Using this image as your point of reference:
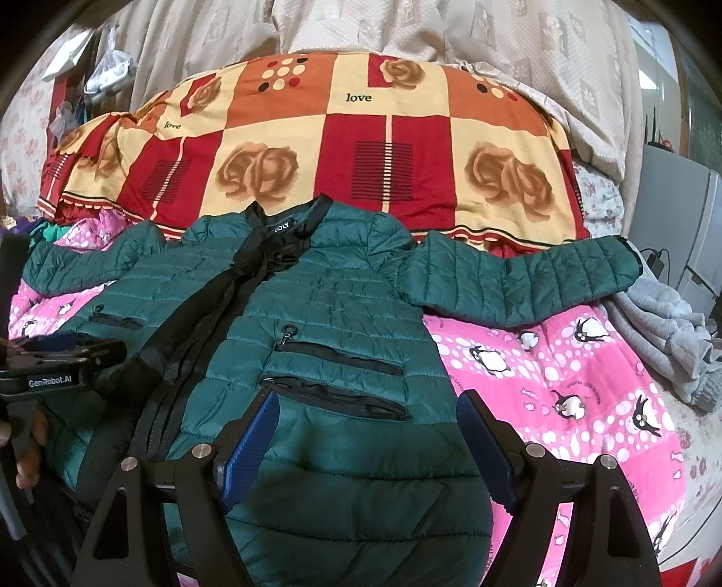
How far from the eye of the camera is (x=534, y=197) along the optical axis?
43.3 cm

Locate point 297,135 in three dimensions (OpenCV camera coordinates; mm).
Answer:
(-140, -390, 485)

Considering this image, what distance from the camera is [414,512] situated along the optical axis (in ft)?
0.426

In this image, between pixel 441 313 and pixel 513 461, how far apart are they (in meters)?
0.315

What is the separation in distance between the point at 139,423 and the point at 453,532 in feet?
0.710

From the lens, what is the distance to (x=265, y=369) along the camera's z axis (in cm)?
20.6

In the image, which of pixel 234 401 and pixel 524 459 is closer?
pixel 524 459

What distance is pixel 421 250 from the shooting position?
40.8 cm

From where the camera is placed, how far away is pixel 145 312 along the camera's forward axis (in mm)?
240

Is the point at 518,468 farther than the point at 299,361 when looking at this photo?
No

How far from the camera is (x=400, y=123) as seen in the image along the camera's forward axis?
46.9 centimetres

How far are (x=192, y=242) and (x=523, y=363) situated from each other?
585 millimetres

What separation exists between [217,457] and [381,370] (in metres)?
0.172

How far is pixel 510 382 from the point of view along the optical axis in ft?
0.885

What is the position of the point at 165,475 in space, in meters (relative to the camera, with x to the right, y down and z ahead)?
(-0.059, 0.046, 0.057)

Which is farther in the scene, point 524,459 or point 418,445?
point 418,445

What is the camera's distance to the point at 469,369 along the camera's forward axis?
0.920 feet
